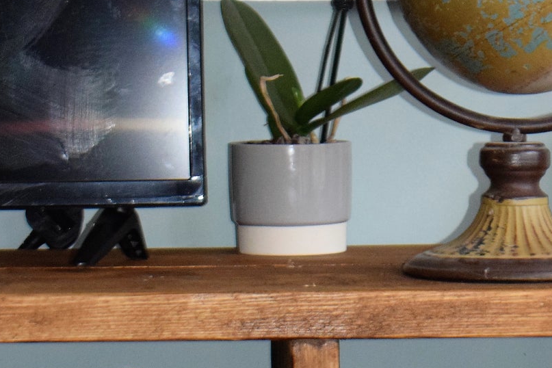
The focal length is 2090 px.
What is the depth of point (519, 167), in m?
1.61
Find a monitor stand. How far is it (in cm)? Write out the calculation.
Pixel: (94, 237)
Endpoints: (32, 229), (143, 235)
Apparent size = sqrt((143 - 32)^2 + (235 - 229)^2) = 111 px
Actual size: about 9.0 cm
Depth = focal length * actual size / apparent size = 2090 * 9.0 / 111 = 169.5 cm
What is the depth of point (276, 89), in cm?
170.5
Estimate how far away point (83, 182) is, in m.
1.66
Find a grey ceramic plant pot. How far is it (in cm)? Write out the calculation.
Pixel: (290, 197)
Endpoints: (231, 182), (349, 210)
Apparent size = sqrt((349 - 231)^2 + (210 - 182)^2) = 121 px
Actual size: about 9.8 cm
Depth = focal length * actual size / apparent size = 2090 * 9.8 / 121 = 169.3 cm
